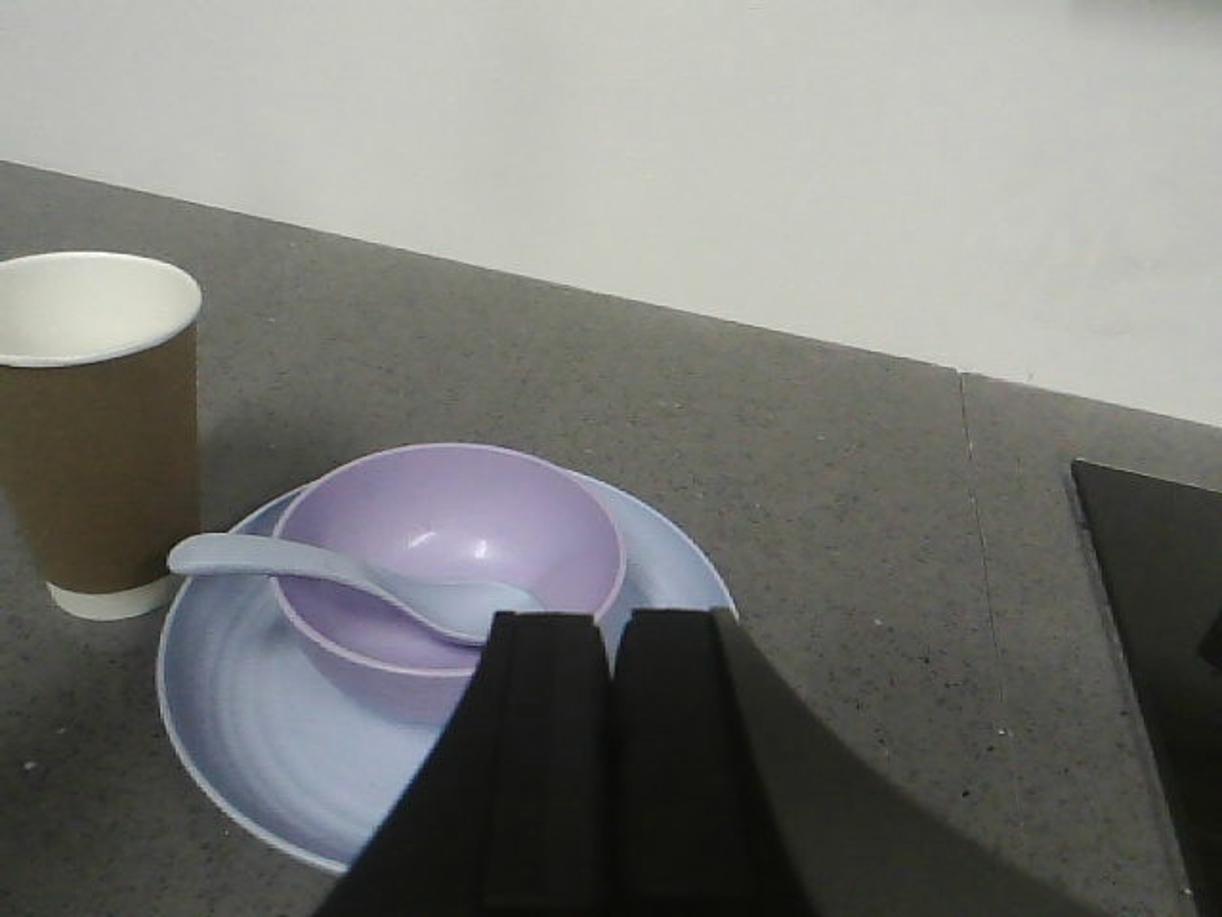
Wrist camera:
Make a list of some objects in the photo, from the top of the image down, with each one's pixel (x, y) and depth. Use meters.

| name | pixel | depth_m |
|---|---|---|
| brown paper cup | [98, 379] | 0.323 |
| purple bowl | [447, 511] | 0.414 |
| black stovetop | [1158, 543] | 0.516 |
| light blue spoon | [463, 612] | 0.387 |
| light blue plate | [302, 767] | 0.329 |

